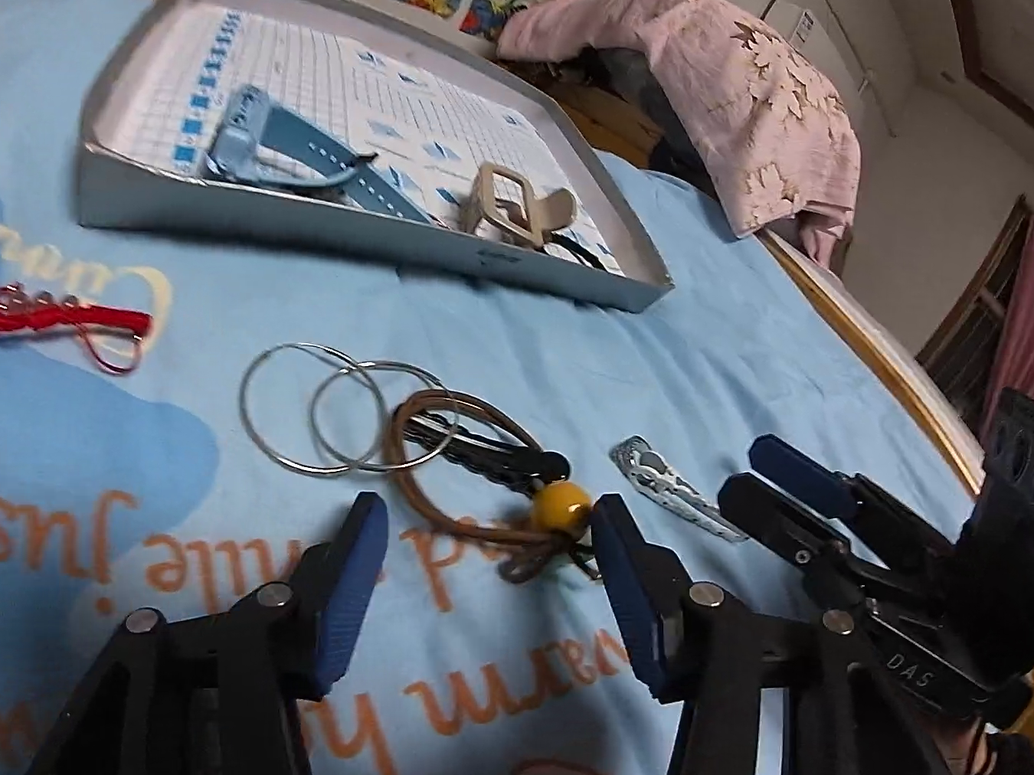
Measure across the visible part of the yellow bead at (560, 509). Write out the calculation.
Real span: about 1.3 cm
Edge pixels: (559, 529), (562, 481)
Span in the image = sqrt((562 - 559)^2 + (529 - 481)^2) = 48 px
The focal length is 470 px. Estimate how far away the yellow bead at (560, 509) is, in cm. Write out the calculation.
Depth = focal length * real span / span in the image = 470 * 1.3 / 48 = 12.7 cm
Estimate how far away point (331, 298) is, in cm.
16.2
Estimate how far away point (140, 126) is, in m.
0.14
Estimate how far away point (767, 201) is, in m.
0.48
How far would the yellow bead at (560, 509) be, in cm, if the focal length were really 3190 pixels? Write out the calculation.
Depth = focal length * real span / span in the image = 3190 * 1.3 / 48 = 86.4 cm
